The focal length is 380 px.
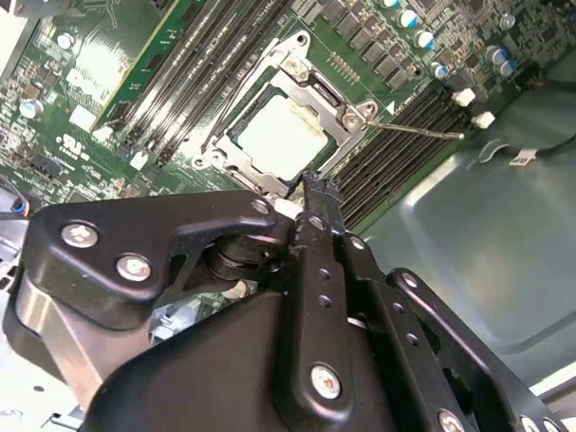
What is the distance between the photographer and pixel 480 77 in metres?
0.22

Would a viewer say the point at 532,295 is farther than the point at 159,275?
Yes

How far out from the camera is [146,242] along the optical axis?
7.6 centimetres

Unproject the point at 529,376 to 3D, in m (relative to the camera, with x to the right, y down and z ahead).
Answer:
(0.087, 0.058, 0.134)

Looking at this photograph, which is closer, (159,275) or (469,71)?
(159,275)

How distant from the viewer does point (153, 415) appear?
0.05 m

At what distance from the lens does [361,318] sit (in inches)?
3.79

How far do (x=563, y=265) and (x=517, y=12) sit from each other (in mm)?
138

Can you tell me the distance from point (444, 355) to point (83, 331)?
0.09 m

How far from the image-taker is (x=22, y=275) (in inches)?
2.68

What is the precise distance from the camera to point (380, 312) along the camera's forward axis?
0.295ft

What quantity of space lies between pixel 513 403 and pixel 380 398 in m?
0.04

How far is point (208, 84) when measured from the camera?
0.21 m

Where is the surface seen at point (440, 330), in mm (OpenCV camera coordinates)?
(42, 32, 103)

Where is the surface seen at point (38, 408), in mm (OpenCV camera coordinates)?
(-153, 118, 226)

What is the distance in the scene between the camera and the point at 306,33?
0.20 meters

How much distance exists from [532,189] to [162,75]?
202mm

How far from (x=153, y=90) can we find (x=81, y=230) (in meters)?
0.16

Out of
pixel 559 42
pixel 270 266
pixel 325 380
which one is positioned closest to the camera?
pixel 325 380

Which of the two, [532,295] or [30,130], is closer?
[532,295]

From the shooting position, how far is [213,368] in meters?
0.06

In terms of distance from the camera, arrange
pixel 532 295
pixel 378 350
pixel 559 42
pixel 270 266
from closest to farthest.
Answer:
pixel 378 350 < pixel 270 266 < pixel 532 295 < pixel 559 42

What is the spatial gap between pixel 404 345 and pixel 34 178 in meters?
0.25
